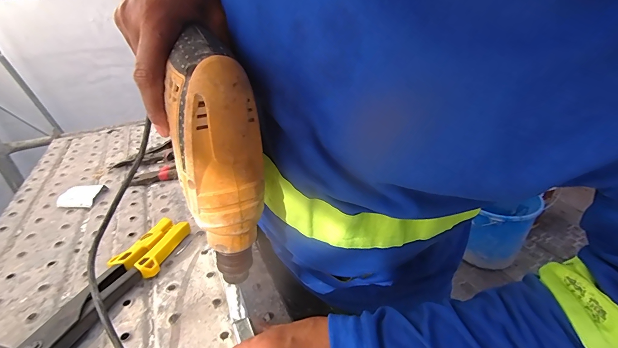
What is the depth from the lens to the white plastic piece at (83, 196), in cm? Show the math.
Edge pixels: (56, 205), (104, 185)
Physical size across the line of sight ≈ 10.4 cm
Apparent size = sqrt((104 - 56)^2 + (205 - 185)^2) = 52 px
Focal length ≈ 310 px
Distance from the camera = focal length * physical size / apparent size = 310 * 10.4 / 52 = 62.0 cm
